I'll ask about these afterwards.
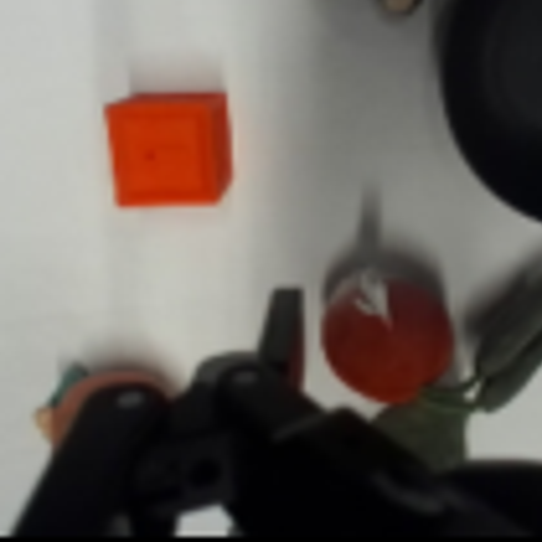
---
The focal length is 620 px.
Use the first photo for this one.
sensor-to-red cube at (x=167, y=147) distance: 13 in
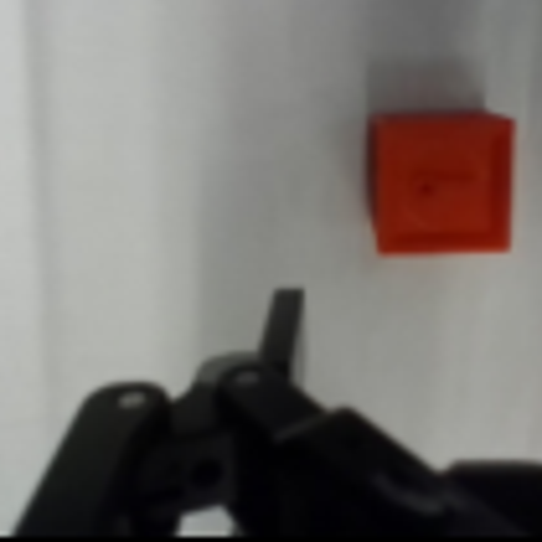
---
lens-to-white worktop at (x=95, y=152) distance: 12 in
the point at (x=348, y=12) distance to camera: 11 in
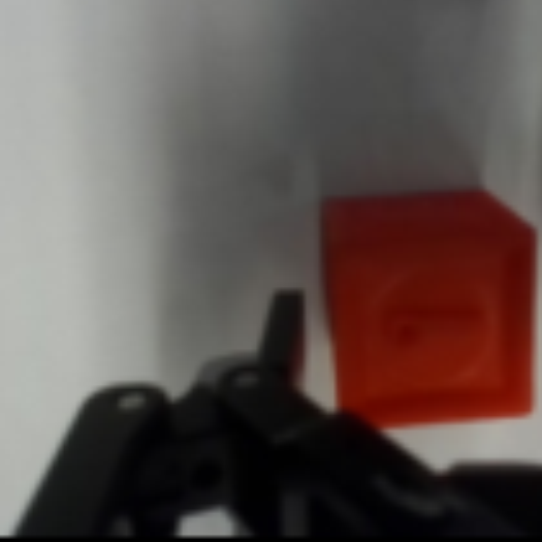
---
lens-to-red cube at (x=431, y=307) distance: 6 in
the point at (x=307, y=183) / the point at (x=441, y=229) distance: 2 in
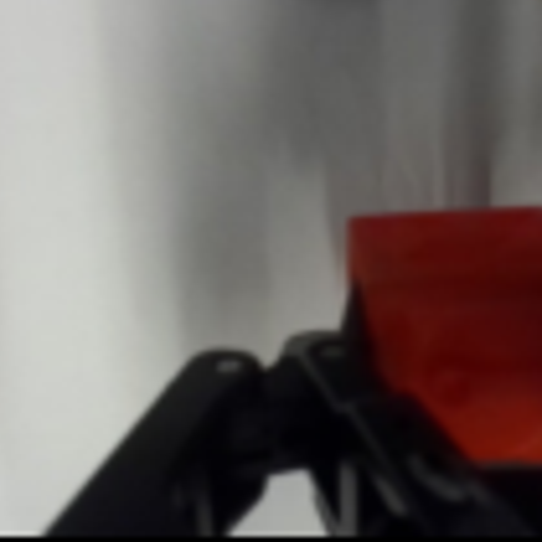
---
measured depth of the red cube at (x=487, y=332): 5 in
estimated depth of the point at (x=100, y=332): 10 in
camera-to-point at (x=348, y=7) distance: 8 in
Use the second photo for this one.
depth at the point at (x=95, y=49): 12 in
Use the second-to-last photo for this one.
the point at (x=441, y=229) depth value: 7 in
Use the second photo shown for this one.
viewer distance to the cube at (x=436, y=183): 10 in
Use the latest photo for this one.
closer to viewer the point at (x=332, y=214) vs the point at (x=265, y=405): The point at (x=265, y=405)
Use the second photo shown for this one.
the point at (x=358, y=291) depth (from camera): 12 in
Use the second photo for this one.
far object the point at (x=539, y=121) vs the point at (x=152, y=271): The point at (x=152, y=271)
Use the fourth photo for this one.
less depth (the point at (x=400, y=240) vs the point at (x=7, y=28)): The point at (x=400, y=240)
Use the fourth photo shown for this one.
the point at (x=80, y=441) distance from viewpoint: 10 in
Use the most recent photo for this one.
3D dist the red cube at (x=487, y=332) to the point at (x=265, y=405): 2 in
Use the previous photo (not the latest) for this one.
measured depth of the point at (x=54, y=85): 8 in
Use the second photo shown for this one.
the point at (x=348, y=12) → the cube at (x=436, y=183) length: 4 in
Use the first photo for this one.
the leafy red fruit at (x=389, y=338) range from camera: 13 in
